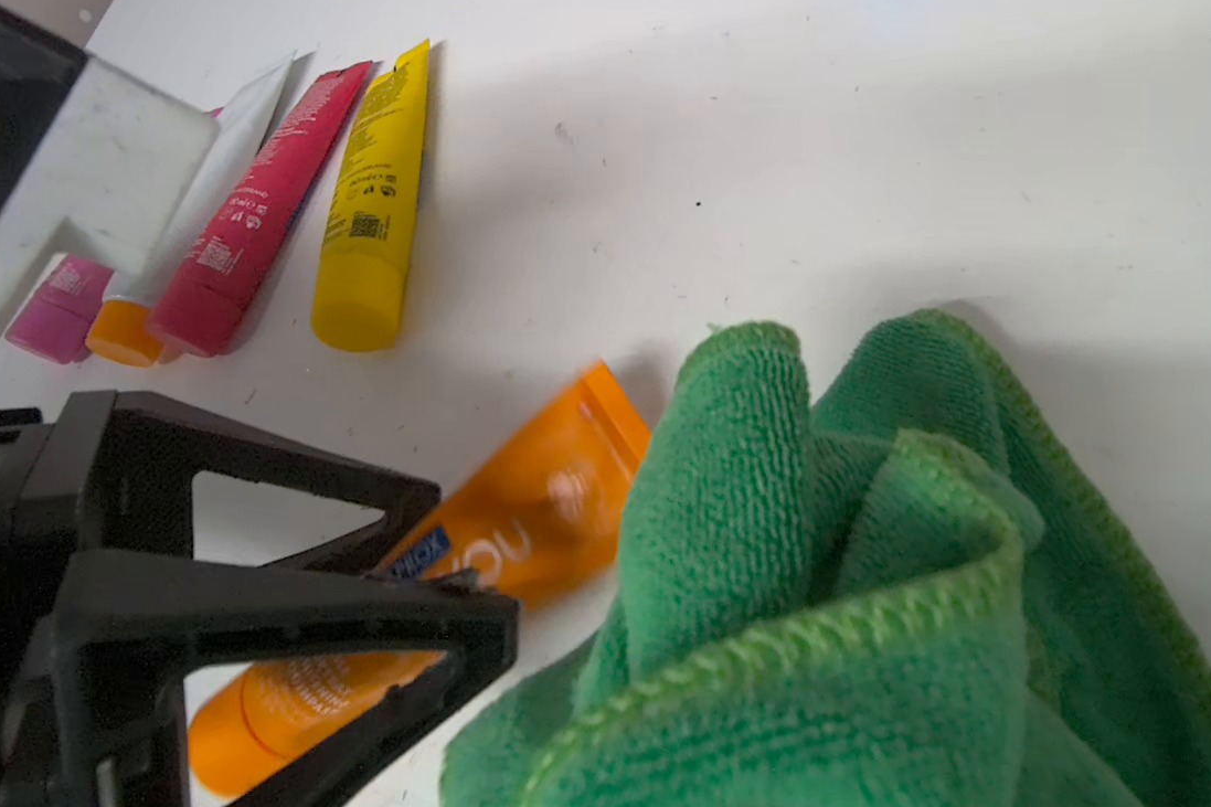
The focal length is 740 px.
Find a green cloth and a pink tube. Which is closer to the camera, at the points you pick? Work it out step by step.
Green cloth: at (885, 751), depth: about 5.9 cm
Pink tube: at (201, 309), depth: about 28.8 cm
Depths: 5.9 < 28.8
Closer: green cloth
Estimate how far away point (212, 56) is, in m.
0.462
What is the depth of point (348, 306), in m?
0.241
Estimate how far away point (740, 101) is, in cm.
20.9
